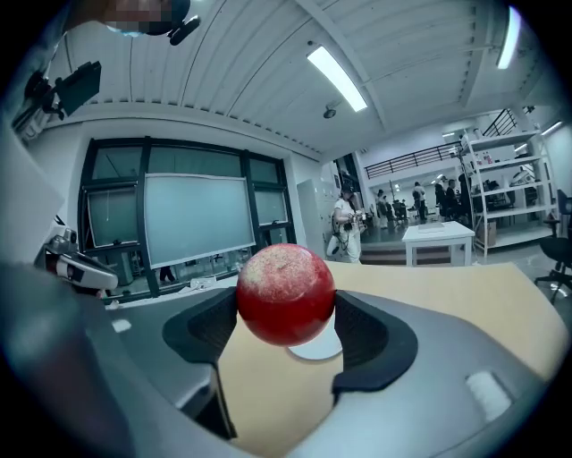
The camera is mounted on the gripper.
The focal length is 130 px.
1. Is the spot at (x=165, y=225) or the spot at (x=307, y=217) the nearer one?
spot at (x=165, y=225)
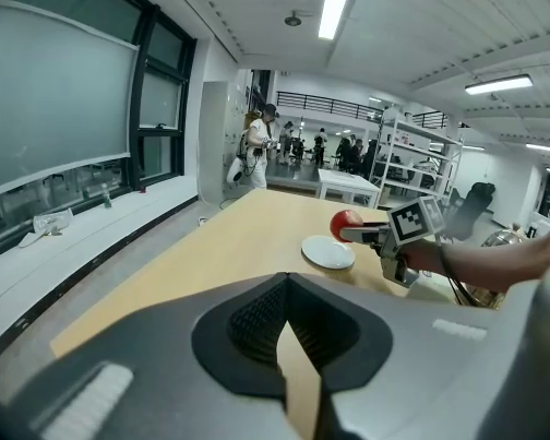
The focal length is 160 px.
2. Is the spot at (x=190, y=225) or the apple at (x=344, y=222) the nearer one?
apple at (x=344, y=222)
